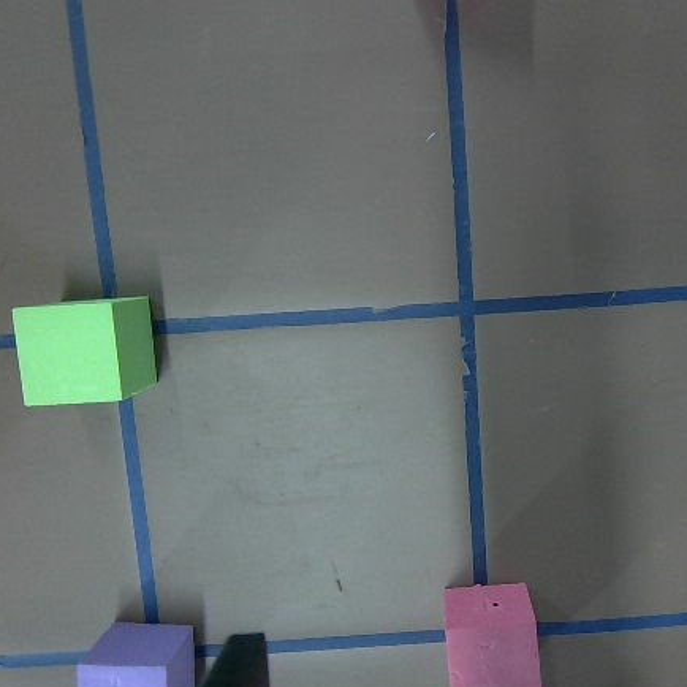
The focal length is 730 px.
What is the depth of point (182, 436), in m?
0.509
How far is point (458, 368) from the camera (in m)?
0.503
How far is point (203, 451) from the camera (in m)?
0.510
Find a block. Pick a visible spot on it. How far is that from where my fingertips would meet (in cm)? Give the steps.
Where the fingertips would meet: pixel (487, 646), depth ≈ 16.0 cm
Block: pixel (494, 671), depth ≈ 47.9 cm
Ahead = object depth - fingertip depth = 47.9 - 16.0 = 31.9 cm
Right of the fingertips ≈ 3.0 cm
Down from the fingertips ≈ 13.1 cm
Straight-line distance = √(ahead² + right² + down²) = √(31.9² + 3.0² + 13.1²) = 34.6 cm
